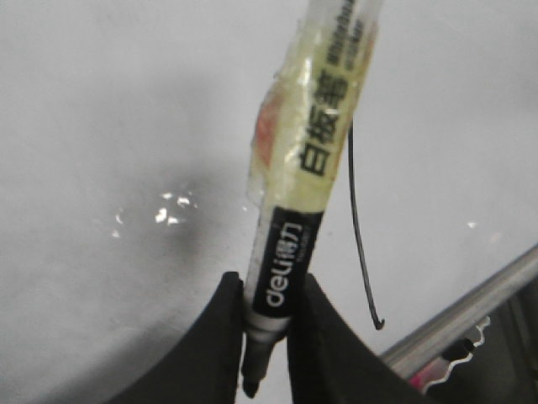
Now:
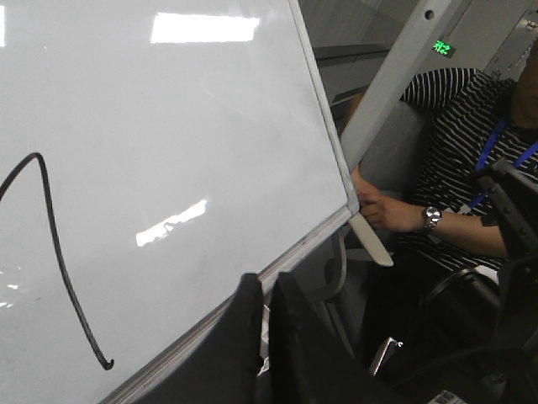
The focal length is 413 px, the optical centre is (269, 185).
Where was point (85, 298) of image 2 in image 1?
[368, 244]
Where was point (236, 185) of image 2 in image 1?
[521, 139]
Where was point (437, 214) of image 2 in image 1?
out of view
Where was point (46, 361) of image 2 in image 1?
hidden
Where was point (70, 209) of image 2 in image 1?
[367, 140]
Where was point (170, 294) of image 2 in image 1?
[441, 258]
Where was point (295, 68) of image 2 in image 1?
out of view
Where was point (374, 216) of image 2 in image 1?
out of view
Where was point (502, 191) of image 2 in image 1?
moved
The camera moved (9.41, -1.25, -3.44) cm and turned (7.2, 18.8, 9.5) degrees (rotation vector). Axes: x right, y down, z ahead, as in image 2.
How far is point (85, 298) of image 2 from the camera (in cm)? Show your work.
In image 1: (368, 244)
Lens distortion: small
With the camera's turn undone = (368, 244) rotated by (-7.2, -18.8, -9.5) degrees = (244, 290)
Disparity in x = 244 − 85 = 159 px
Pixels from centre = 244 − 269 = -25 px
Depth = (focal length × move right − pixels from centre × move ahead) / disparity = (413 × 9.41 − (-25) × (-3.44)) / 159 = (3886.33 − 86) / 159 = 3800.33 / 159 = 23.9 cm
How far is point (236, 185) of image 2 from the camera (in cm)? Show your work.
In image 1: (521, 139)
Lens distortion: small
With the camera's turn undone = (521, 139) rotated by (-7.2, -18.8, -9.5) degrees = (355, 169)
Disparity in x = 355 − 236 = 119 px
Pixels from centre = 355 − 269 = 86 px
Depth = (focal length × move right − pixels from centre × move ahead) / disparity = (413 × 9.41 − 86 × (-3.44)) / 119 = (3886.33 − (-295.84)) / 119 = 4182.17 / 119 = 35.1 cm
